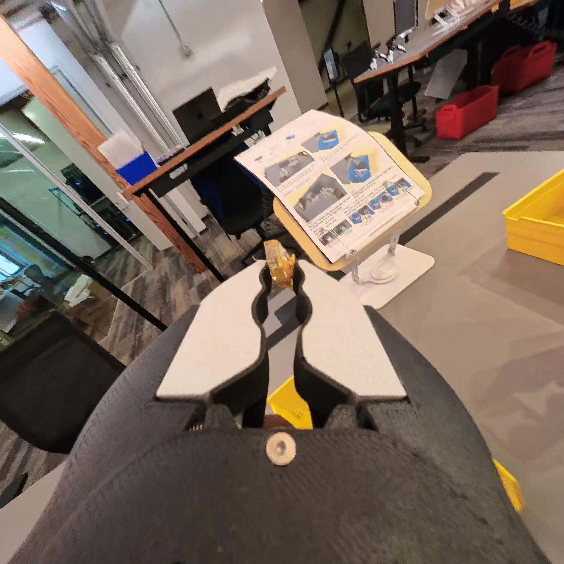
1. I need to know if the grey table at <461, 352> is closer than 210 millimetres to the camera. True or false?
false
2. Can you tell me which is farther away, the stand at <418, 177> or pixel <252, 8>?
pixel <252, 8>
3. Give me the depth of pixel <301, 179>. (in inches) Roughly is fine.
23 inches
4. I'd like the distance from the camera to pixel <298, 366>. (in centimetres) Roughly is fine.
7 centimetres
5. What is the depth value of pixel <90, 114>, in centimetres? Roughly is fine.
299 centimetres
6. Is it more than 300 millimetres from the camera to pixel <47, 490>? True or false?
true
